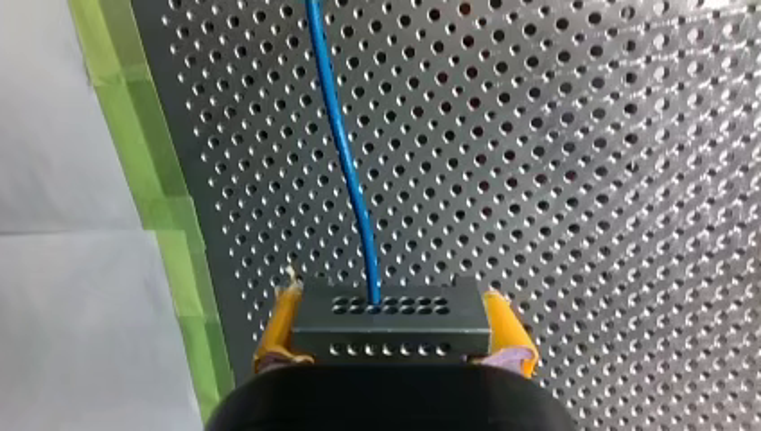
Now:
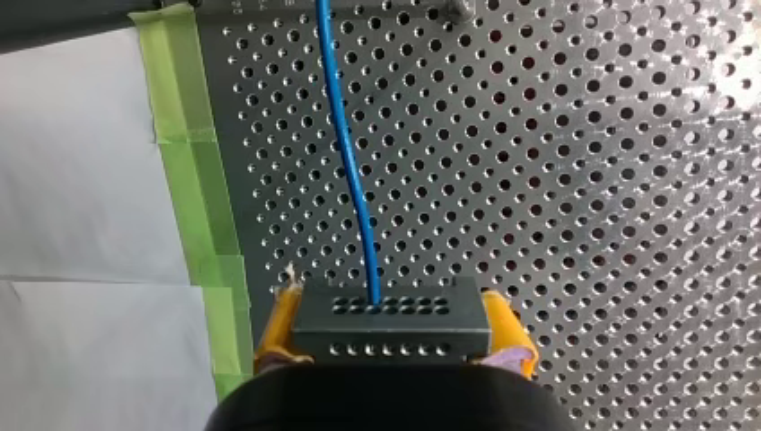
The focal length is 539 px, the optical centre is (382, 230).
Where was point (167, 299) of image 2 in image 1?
[122, 245]
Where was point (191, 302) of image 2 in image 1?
[145, 247]
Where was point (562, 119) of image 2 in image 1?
[504, 35]
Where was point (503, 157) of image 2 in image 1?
[446, 79]
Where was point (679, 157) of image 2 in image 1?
[622, 68]
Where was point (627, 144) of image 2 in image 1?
[570, 58]
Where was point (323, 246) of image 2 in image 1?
[273, 183]
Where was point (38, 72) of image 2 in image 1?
out of view
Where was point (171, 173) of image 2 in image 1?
[109, 115]
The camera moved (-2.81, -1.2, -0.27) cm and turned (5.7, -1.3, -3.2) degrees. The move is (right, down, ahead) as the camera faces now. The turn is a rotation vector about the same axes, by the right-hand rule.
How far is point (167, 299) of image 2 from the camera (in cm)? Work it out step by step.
In image 1: (122, 245)
Lens distortion: small
Corrected for the turn = (122, 245) rotated by (-5.7, 1.3, 3.2) degrees = (133, 284)
Shift in x = 133 − 167 = -34 px
Pixels from centre = 133 − 382 = -249 px
Depth = (focal length × move right − pixels from centre × move ahead) / shift = (539 × (-2.81) − (-249) × (-0.27)) / (-34) = (-1514.59 − 67.23) / (-34) = -1581.82 / (-34) = 46.5 cm
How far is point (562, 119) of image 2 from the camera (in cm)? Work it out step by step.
In image 1: (504, 35)
Lens distortion: small
Corrected for the turn = (504, 35) rotated by (-5.7, 1.3, 3.2) degrees = (522, 100)
Shift in x = 522 − 562 = -40 px
Pixels from centre = 522 − 382 = 140 px
Depth = (focal length × move right − pixels from centre × move ahead) / shift = (539 × (-2.81) − 140 × (-0.27)) / (-40) = (-1514.59 − (-37.8)) / (-40) = -1476.79 / (-40) = 36.9 cm
